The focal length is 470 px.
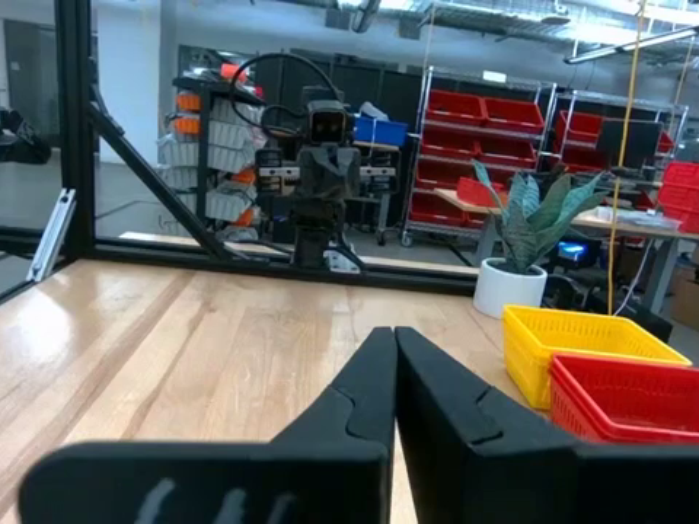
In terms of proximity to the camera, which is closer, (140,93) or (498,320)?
(498,320)

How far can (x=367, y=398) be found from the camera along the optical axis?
7.0 centimetres

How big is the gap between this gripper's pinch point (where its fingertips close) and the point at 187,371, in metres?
0.390

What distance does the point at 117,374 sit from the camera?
43.1 centimetres

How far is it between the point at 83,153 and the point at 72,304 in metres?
0.244

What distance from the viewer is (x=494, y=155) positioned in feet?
13.932

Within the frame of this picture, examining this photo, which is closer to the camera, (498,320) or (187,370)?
(187,370)

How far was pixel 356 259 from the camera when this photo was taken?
80.2 cm

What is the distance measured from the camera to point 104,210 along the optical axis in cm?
413.7

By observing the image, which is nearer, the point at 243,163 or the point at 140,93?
the point at 243,163

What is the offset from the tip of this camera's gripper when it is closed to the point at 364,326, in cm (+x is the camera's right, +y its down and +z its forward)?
(1.0, 6.4, 50.0)

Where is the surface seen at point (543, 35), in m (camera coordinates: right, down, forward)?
(1.920, -2.236, 4.680)

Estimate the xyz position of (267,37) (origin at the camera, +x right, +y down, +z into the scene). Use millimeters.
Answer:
(-817, -2234, 4695)

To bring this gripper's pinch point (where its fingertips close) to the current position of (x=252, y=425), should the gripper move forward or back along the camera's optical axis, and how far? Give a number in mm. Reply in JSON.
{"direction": "forward", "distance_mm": 278}

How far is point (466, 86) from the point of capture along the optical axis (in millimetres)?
4464

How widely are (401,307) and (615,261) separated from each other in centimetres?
334.2

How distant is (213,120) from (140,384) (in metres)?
2.386

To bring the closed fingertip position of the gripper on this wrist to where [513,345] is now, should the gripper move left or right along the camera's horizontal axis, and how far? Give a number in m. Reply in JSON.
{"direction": "right", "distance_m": 0.167}

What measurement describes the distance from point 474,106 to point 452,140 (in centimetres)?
34.8

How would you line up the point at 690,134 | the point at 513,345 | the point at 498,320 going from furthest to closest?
the point at 690,134, the point at 498,320, the point at 513,345

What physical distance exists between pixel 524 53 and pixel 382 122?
187.0cm

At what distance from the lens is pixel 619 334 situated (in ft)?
1.765

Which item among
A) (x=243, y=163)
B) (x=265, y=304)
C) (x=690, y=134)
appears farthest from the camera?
(x=690, y=134)

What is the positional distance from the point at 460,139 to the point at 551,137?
910 mm

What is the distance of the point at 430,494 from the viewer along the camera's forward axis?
0.248 ft

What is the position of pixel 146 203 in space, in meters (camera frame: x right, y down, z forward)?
(-1.966, -0.570, 4.558)

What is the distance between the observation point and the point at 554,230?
0.662 metres
